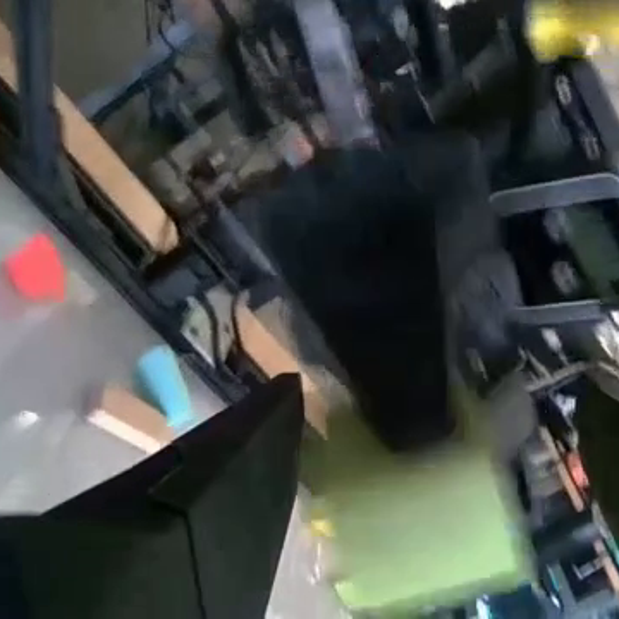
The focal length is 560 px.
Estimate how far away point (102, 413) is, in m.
0.387
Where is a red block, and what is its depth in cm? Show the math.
Location: (33, 265)
Opposite edges: (24, 244), (52, 300)
Size in pixels = √((52 - 24)² + (300 - 244)²) = 63 px
Actual size ≈ 4.4 cm
Distance = focal length · actual size / size in pixels = 560 · 4.4 / 63 = 39.1 cm
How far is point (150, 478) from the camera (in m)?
0.064
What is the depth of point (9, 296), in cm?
38.6
